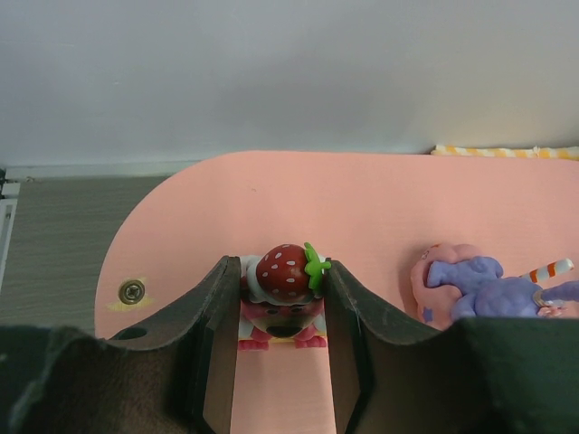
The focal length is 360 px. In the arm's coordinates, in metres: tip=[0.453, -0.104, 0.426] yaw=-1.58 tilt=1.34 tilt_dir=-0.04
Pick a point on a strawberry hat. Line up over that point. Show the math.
Strawberry hat: pixel (285, 276)
Where the gripper would land: (282, 262)
Offset right in the image ≈ -0.001 m
Offset up in the image ≈ -0.011 m
Image right, in the arm's axes = (cos(yaw), sin(yaw)) = (cos(-1.58), sin(-1.58)) = (-0.009, -1.000)
Image up, in the arm's axes = (-sin(yaw), cos(yaw)) = (1.000, -0.009)
Move = offset right · image right + offset up · image up = -0.001 · (-0.009, -1.000) + (-0.011) · (1.000, -0.009) = (-0.011, 0.001) m
Goal = tip + move = (0.453, -0.104) + (-0.011, 0.001) = (0.442, -0.103) m
Length of the move = √((-0.011)² + 0.001²) = 0.011 m
Lined up before the move (within 0.02 m)? 0.011 < 0.02, so yes
